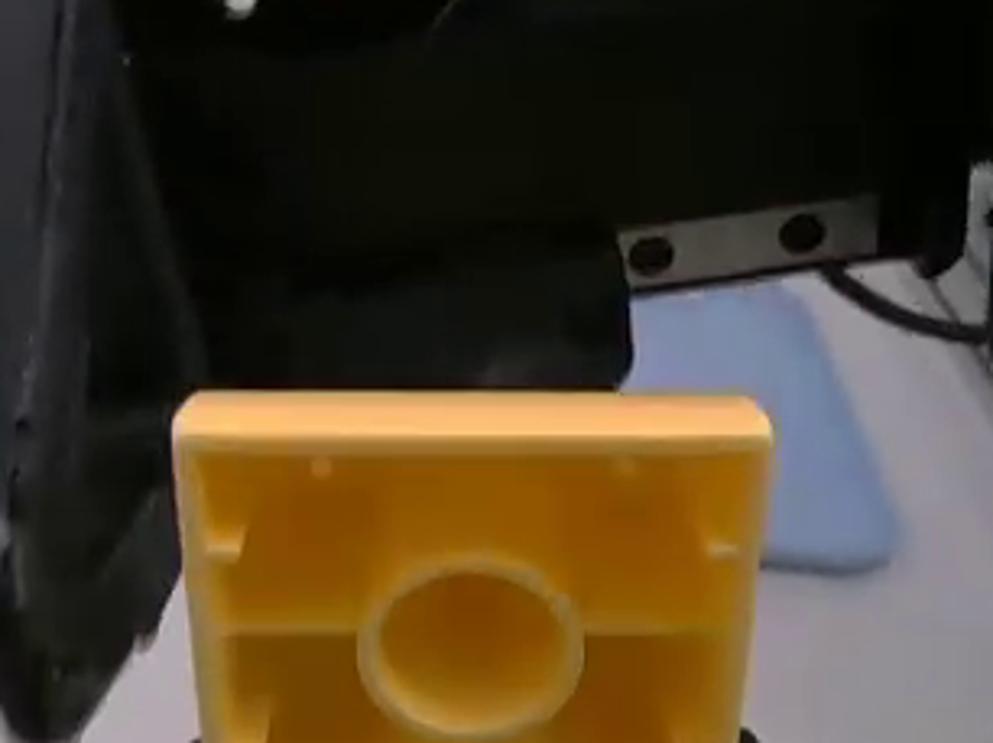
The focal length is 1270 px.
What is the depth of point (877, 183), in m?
0.149
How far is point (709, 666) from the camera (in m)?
0.077
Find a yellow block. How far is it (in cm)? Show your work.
Location: (478, 605)
Edges: (202, 725), (738, 725)
Apparent span = 738 − 202 = 536 px
True span ≈ 3.3 cm
Depth = focal length × true span ÷ apparent span = 1270 × 3.3 ÷ 536 = 7.8 cm
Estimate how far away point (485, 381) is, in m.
0.149
